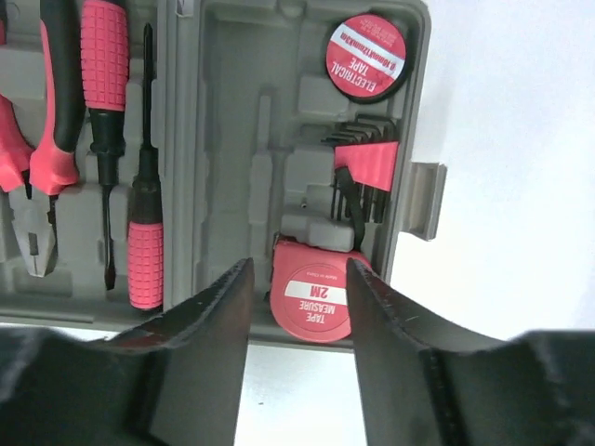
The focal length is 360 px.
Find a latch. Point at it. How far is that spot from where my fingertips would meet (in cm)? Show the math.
Where the fingertips would meet: at (294, 268), depth ~ 14.9 cm
Latch: at (423, 201), depth ~ 19.7 cm
Forward = object depth - fingertip depth = 19.7 - 14.9 = 4.8 cm
Right of the fingertips ~ 7.0 cm
Down from the fingertips ~ -3.2 cm
Straight-line distance = sqrt(forward**2 + right**2 + down**2) = sqrt(4.8**2 + 7.0**2 + (-3.2)**2) = 9.1 cm
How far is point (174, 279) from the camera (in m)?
0.221
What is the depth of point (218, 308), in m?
0.092
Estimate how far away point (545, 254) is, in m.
0.244
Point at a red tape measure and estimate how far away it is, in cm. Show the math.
Position in the image: (314, 302)
Edges: (308, 341), (323, 249)
Size in pixels = sqrt((323 - 308)**2 + (341 - 249)**2) = 93 px
Physical size ~ 5.8 cm
Distance = focal length * physical size / size in pixels = 360 * 5.8 / 93 = 22.5 cm
